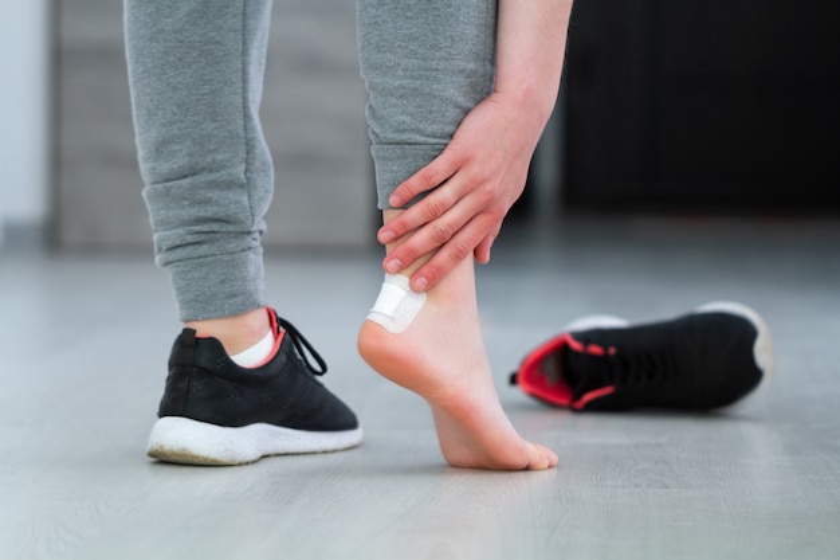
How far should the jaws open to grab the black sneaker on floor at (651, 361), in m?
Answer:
~0.09 metres.
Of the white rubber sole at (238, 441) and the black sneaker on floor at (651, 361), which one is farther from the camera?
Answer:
The black sneaker on floor.
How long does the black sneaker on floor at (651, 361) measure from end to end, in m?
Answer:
~0.27 metres.
